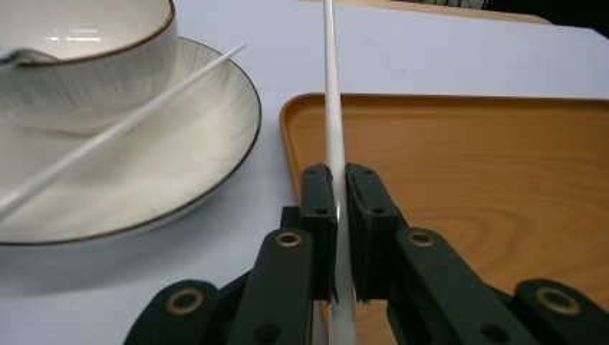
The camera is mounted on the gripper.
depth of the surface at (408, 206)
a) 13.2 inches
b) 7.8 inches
b
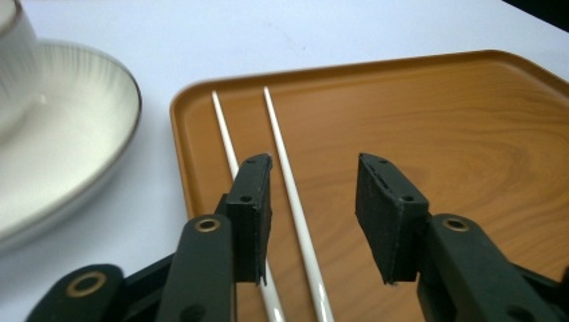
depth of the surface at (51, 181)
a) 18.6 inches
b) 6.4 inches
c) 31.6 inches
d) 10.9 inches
b
